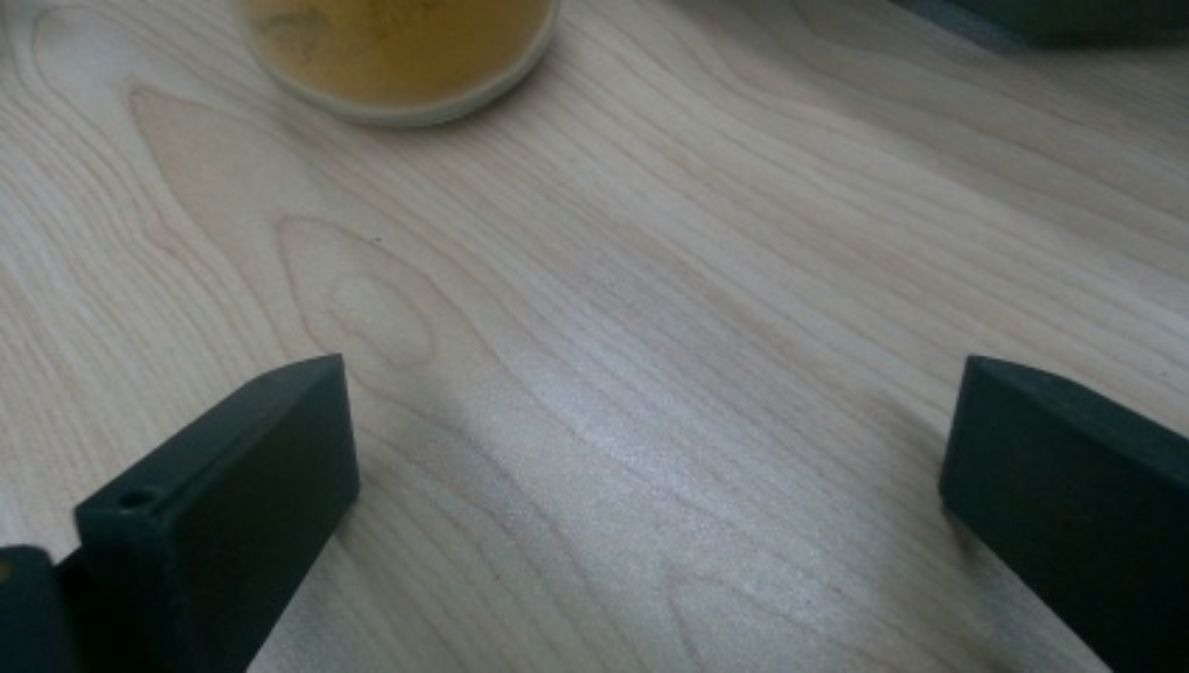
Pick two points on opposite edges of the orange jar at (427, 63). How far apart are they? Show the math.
Physical span ≈ 4.8 cm
Edges: (262, 63), (534, 63)
Span in the image = 534 - 262 = 272 px
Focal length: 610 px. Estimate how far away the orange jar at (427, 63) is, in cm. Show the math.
Distance from the camera = focal length × physical span / span in the image = 610 × 4.8 / 272 = 10.8 cm
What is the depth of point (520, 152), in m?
0.116
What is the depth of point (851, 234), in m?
0.106
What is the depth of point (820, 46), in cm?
12.9
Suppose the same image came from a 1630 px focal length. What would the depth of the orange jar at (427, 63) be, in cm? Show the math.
Distance from the camera = focal length × physical span / span in the image = 1630 × 4.8 / 272 = 28.8 cm
